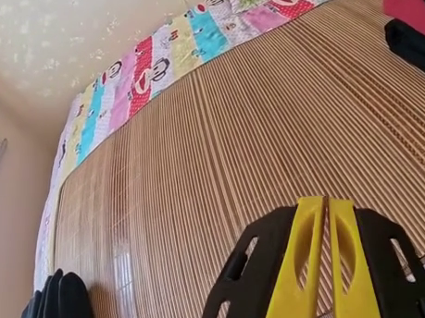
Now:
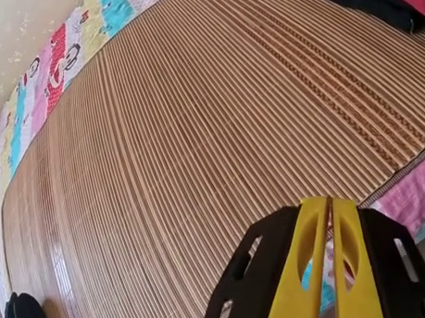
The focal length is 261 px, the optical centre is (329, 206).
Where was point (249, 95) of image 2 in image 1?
[347, 141]
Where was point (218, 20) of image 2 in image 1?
[316, 69]
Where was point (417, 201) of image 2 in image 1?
out of view
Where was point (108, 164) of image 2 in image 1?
[199, 176]
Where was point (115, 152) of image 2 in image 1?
[207, 167]
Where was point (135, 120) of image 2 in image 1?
[232, 143]
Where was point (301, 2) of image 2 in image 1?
[391, 64]
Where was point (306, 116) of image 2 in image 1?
[398, 167]
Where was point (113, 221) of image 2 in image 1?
[198, 228]
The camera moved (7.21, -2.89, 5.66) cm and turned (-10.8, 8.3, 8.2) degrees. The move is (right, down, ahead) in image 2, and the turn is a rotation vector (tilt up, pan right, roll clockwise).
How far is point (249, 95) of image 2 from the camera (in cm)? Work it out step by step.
In image 1: (347, 141)
Lens distortion: too large to triangulate
Depth: about 39.5 cm
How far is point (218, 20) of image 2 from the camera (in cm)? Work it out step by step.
In image 1: (316, 69)
Lens distortion: too large to triangulate
Depth: about 45.4 cm
